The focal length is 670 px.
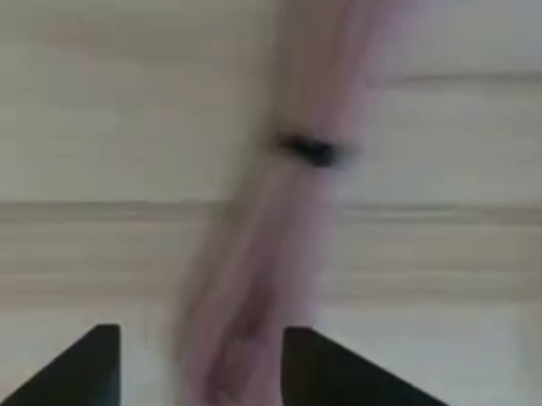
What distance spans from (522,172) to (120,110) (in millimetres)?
89

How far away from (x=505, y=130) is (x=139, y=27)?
81mm

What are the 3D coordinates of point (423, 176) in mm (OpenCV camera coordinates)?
(32, -6, 155)

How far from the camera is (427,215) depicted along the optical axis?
0.521 ft

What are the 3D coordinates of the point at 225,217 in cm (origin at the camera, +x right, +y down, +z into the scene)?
(-1.0, 0.3, 14.9)

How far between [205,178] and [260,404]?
62 millimetres

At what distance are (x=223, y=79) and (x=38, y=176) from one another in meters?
0.04

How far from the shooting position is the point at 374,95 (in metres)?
0.15

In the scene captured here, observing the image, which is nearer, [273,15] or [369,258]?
[273,15]

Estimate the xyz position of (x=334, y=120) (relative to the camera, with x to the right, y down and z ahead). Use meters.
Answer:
(0.012, -0.017, 0.145)

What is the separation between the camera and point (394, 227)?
0.519 feet

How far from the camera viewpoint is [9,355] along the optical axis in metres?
0.15

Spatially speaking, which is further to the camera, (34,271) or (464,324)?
(464,324)

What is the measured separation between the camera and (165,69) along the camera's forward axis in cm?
13.4

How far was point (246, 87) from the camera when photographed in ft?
0.46

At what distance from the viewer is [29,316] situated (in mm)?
148

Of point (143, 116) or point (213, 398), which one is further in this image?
point (213, 398)

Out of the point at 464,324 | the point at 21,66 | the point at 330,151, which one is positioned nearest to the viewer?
the point at 21,66

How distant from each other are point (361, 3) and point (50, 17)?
0.06 meters

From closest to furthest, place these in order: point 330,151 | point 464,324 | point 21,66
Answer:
point 21,66
point 330,151
point 464,324

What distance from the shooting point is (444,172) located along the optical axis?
0.15 meters

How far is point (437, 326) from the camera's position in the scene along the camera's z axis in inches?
6.74

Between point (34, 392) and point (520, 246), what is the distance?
12.6 centimetres
